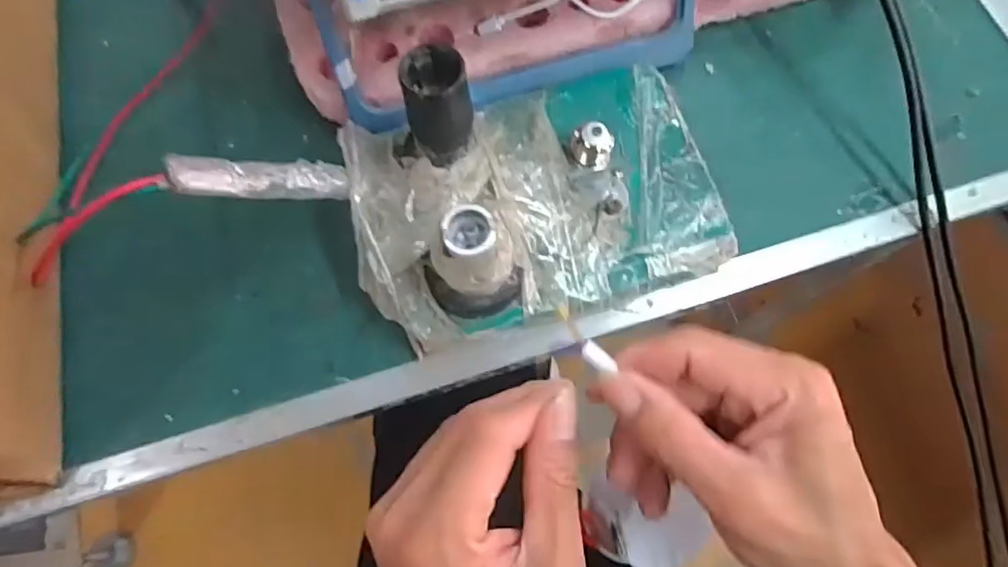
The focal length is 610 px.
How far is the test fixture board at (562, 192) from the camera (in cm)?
37.2
